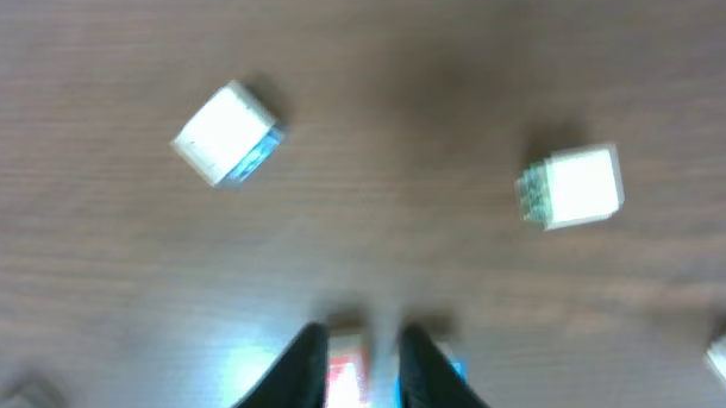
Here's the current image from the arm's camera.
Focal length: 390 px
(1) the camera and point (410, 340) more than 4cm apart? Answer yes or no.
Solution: Yes.
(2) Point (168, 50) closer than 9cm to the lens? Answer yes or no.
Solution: No.
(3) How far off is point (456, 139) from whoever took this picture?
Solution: 20.9cm.
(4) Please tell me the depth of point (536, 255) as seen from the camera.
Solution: 20.7cm.
